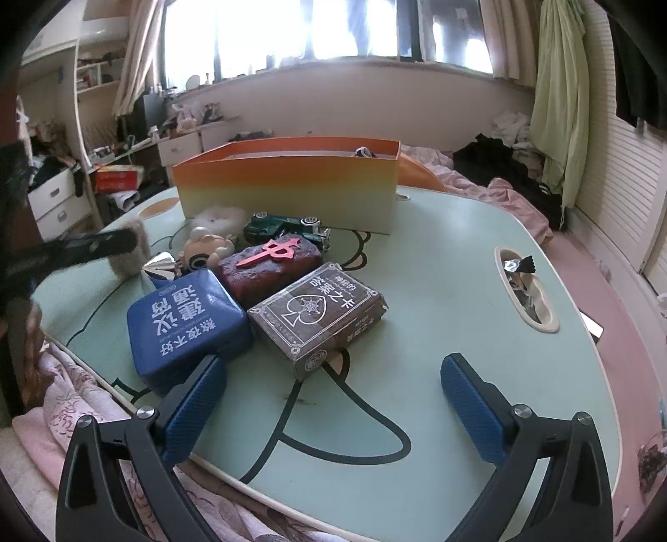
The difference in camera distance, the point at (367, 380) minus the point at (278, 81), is -113.1 cm.
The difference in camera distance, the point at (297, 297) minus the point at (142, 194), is -115.5 cm.
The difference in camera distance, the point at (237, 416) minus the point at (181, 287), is -3.5 cm.
